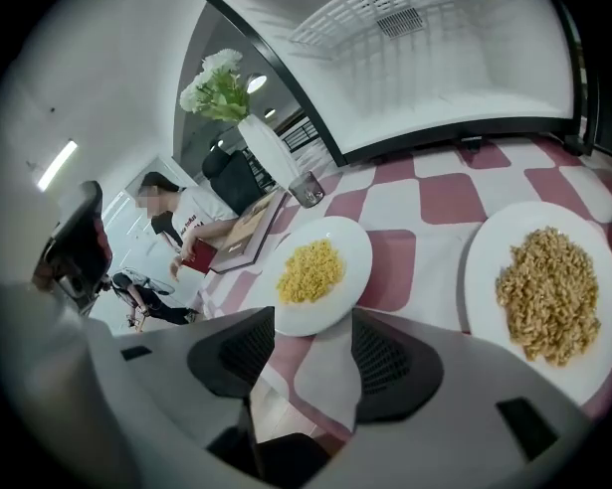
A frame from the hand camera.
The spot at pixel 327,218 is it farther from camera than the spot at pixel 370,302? yes
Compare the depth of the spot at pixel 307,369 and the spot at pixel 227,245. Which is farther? the spot at pixel 227,245
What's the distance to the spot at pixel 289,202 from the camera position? around 14.6 inches
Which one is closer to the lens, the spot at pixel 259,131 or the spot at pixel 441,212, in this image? the spot at pixel 441,212
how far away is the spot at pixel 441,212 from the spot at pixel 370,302 around 4.5 inches
